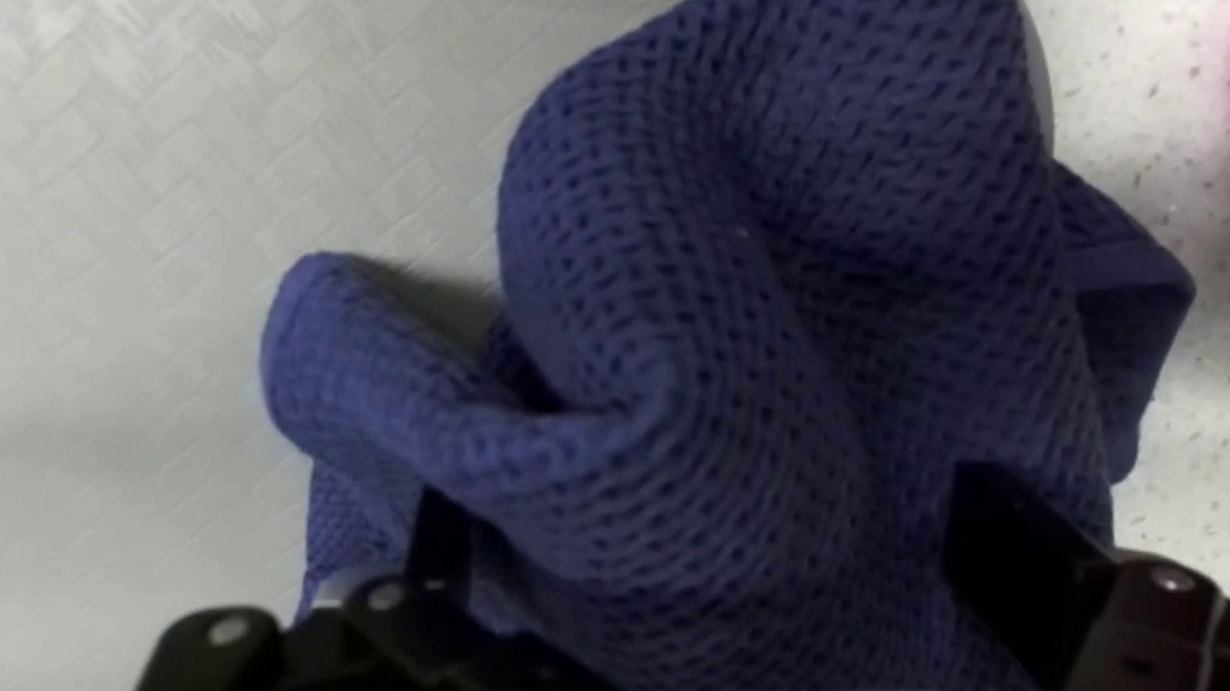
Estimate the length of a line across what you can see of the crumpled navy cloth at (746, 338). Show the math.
True size ≈ 17.2 cm
Edge pixels: (265, 326), (1167, 350)
Size in the image = √((1167 - 265)² + (350 - 326)²) = 902 px
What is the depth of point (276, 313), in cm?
17.9
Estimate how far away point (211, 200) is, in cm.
18.4
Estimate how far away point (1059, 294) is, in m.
0.14
